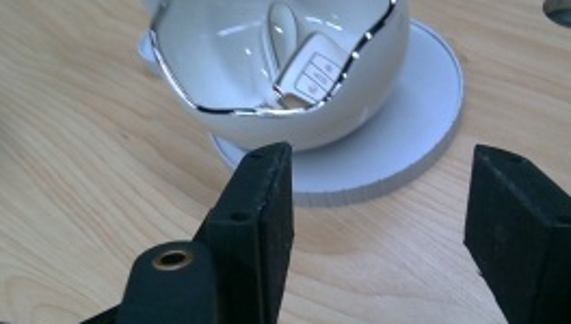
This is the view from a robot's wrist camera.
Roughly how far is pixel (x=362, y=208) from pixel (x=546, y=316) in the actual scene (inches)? 7.4
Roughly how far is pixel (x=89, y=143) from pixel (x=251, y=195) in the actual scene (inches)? 11.7
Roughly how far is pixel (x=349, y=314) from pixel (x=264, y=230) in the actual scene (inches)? 6.5
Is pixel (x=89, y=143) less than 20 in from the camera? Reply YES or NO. YES
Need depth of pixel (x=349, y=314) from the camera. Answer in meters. 0.227
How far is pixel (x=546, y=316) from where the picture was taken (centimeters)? 7.3
